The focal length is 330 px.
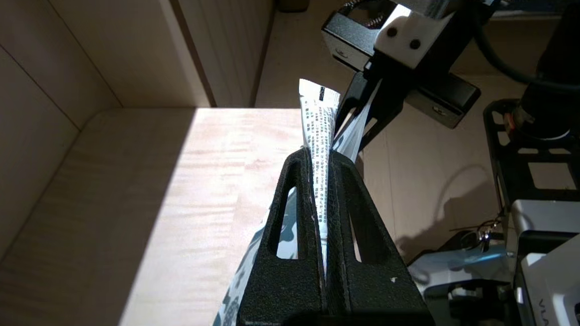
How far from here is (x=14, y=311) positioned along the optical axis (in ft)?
0.953

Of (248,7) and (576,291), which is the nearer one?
(576,291)

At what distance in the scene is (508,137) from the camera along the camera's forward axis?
569 mm

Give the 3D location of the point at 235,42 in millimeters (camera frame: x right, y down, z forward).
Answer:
(-196, -435, 1195)

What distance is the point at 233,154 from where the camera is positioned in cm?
37.4

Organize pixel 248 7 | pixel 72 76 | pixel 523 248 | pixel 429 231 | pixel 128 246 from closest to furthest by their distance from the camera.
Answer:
pixel 128 246
pixel 72 76
pixel 523 248
pixel 429 231
pixel 248 7

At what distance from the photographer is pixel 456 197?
1097 millimetres

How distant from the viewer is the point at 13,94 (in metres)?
0.334

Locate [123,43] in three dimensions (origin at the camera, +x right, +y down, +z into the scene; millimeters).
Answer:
(-183, -131, 361)

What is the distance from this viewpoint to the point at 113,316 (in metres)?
0.280

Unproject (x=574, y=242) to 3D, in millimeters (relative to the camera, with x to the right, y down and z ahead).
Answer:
(309, 86, 349)

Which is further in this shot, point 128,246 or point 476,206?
point 476,206

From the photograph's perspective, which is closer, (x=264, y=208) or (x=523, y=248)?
(x=264, y=208)

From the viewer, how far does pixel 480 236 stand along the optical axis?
58.5 cm

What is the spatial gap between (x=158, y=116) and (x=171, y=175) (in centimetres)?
10.1

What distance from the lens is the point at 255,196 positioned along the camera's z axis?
339 millimetres

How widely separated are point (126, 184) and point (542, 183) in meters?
0.603

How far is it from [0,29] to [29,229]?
0.652 ft

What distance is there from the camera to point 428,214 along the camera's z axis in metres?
1.071

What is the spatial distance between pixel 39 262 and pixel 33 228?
0.044 m

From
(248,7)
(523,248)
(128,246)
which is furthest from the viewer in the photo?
(248,7)

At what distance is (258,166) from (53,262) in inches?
8.77

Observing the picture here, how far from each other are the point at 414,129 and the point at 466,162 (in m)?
0.225
